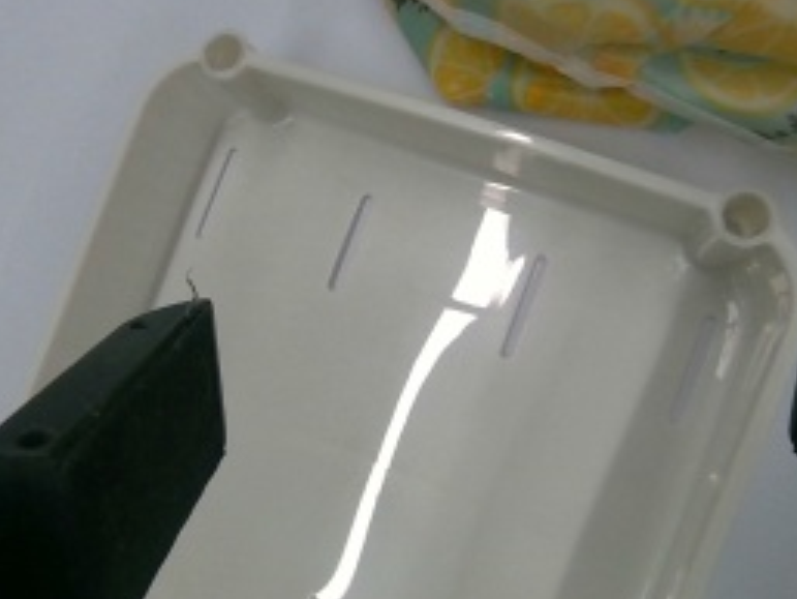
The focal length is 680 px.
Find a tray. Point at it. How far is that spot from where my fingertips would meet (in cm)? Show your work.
Where the fingertips would meet: at (492, 336), depth ≈ 11.4 cm
Tray: at (476, 153), depth ≈ 21.1 cm
Forward = object depth - fingertip depth = 21.1 - 11.4 = 9.7 cm
Right of the fingertips ≈ 0.3 cm
Down from the fingertips ≈ -5.1 cm
Total distance = √(forward² + right² + down²) = √(9.7² + 0.3² + (-5.1)²) = 11.0 cm
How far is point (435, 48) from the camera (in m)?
0.218
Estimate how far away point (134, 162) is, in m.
0.218
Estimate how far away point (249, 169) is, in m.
0.243
